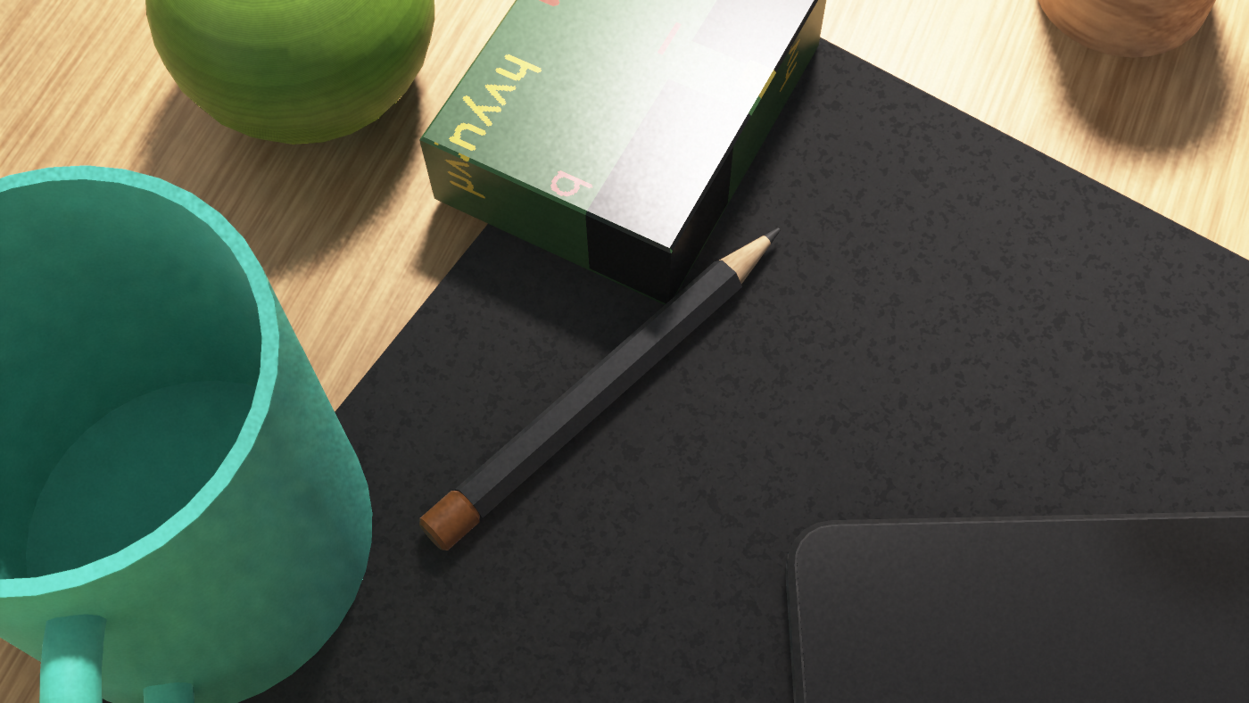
(1) dist the pencil at (589,396) to the spot at (531,20)? Report lengths in centimetres.
Solution: 9.7
(2) Of the spot at (271,318) and the pencil at (589,396), which is a longer way from the camera?
Solution: pencil at (589,396)
(3) Is the camera more than 10cm away from the spot at (143,492)? Answer yes or no.
Solution: Yes
(4) Determine the additional camera distance of the spot at (1057,175) over the spot at (336,500). Report lengths in centimetres.
Solution: 7.6
